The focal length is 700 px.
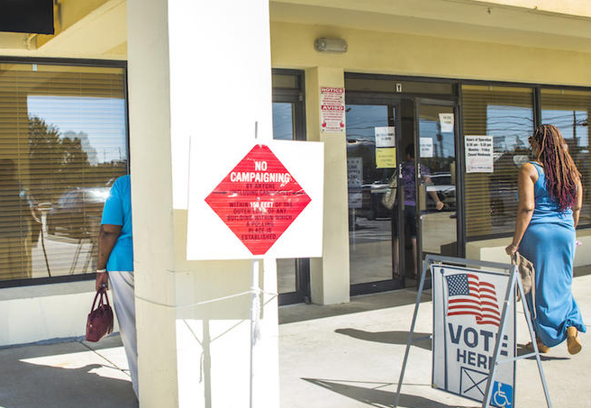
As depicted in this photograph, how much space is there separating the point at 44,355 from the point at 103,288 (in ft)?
6.15

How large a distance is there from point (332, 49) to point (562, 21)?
2.47 m

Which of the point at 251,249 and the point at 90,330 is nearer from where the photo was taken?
the point at 251,249

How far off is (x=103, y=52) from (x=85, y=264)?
2.09m

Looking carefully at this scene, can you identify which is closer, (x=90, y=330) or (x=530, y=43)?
(x=90, y=330)

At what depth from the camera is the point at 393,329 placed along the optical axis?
6.68 m

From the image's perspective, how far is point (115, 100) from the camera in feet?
23.7

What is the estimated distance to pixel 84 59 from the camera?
7.06 metres

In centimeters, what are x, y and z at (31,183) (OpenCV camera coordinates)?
(-253, -20, 690)

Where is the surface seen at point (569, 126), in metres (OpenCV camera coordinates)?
(4.21, -1.19, 10.55)

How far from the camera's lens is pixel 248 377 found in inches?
158

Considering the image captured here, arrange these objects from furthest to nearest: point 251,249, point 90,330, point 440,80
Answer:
point 440,80 > point 90,330 > point 251,249

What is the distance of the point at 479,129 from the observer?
9408 mm

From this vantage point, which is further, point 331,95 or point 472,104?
point 472,104

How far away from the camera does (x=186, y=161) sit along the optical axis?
12.5 feet

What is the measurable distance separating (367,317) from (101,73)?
3.65m

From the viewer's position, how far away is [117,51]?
267 inches

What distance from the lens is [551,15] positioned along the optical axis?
5941mm

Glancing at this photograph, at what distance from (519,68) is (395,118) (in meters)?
2.20

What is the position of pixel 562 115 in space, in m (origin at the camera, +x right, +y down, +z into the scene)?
(4.05, -1.34, 10.44)

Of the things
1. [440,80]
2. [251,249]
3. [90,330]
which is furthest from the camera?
[440,80]

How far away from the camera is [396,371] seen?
17.6 feet

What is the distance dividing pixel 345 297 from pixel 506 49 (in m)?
4.09
